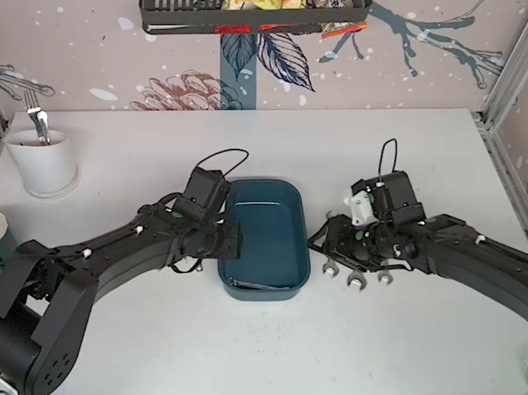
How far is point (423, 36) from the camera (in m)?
1.142
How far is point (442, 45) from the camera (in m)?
1.161
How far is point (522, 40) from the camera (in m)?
1.101
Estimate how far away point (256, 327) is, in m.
0.907
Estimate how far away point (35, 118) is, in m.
1.078
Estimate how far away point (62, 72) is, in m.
1.190
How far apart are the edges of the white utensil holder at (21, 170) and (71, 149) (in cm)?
12.1
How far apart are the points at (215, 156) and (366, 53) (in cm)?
59.2
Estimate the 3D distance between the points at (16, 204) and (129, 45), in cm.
41.7
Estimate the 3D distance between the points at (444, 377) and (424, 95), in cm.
65.4
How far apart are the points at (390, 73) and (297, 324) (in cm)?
63.6
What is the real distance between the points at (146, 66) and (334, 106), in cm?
46.0
